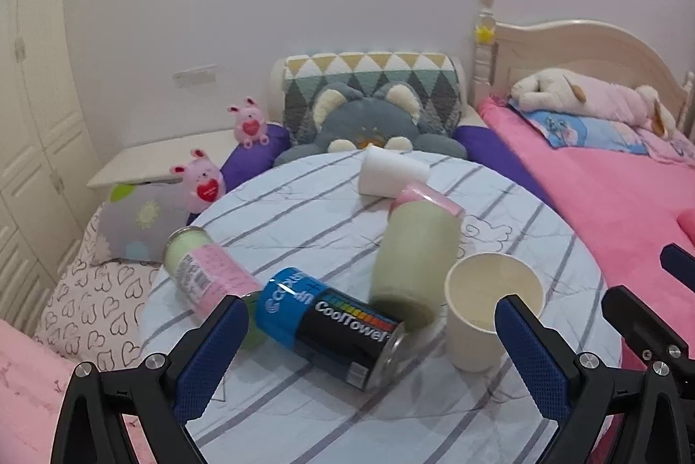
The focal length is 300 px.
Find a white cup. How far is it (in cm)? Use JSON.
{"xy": [385, 171], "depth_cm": 37.1}
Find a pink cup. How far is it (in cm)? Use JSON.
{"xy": [415, 191], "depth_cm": 31.5}
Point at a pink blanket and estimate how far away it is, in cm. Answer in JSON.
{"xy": [622, 201], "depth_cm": 61.8}
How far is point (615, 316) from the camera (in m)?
0.093
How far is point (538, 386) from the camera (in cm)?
6.9
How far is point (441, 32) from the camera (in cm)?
102.0
